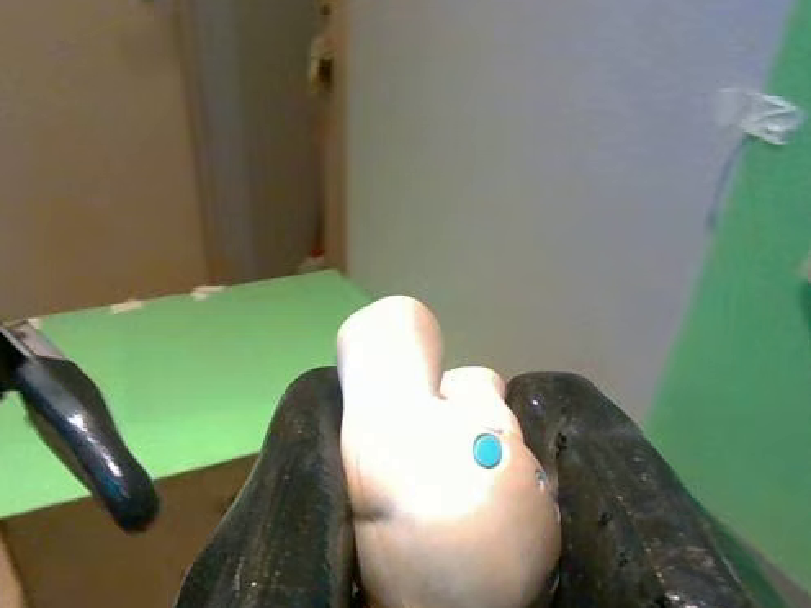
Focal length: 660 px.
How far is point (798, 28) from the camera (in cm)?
36.0
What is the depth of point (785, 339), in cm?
39.4
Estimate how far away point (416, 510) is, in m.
0.069
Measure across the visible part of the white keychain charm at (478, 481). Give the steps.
True size ≈ 2.4 cm
Endpoints: (352, 501), (554, 470)
Size in the image = √((554 - 352)² + (501 - 470)²) = 204 px
